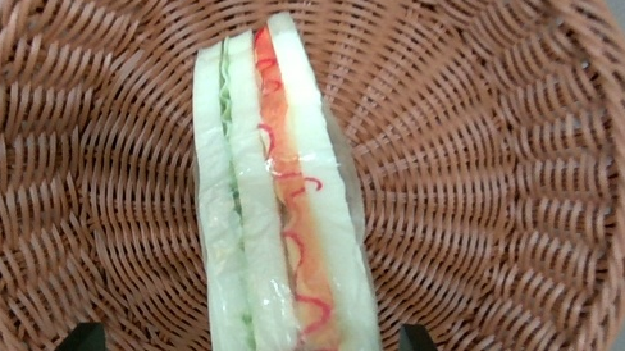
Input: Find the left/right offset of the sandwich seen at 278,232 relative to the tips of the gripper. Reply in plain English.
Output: It's 0.8 cm right.
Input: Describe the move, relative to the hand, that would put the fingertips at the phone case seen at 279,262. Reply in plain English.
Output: I can't see the phone case here.
